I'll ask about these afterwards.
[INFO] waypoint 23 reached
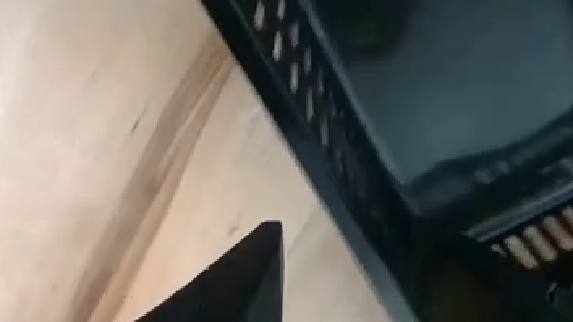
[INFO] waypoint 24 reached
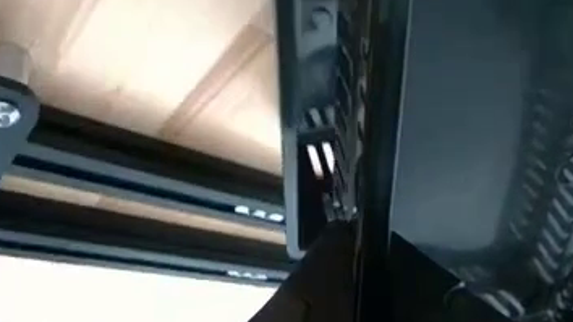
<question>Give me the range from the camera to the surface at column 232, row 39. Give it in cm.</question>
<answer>approximately 19.3 cm</answer>
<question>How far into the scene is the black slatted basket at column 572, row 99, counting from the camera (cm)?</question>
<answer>approximately 15.2 cm</answer>
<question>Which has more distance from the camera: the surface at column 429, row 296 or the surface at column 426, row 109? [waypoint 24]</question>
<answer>the surface at column 426, row 109</answer>
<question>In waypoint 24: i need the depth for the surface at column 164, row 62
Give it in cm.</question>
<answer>approximately 19.4 cm</answer>
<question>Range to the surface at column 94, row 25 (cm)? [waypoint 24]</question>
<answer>approximately 17.5 cm</answer>
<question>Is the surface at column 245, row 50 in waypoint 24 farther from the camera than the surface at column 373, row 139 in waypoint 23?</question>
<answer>yes</answer>
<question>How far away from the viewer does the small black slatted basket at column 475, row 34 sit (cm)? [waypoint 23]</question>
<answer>approximately 15.2 cm</answer>
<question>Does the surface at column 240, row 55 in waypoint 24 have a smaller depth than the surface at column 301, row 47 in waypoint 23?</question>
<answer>no</answer>
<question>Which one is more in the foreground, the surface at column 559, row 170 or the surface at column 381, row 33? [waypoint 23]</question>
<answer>the surface at column 381, row 33</answer>
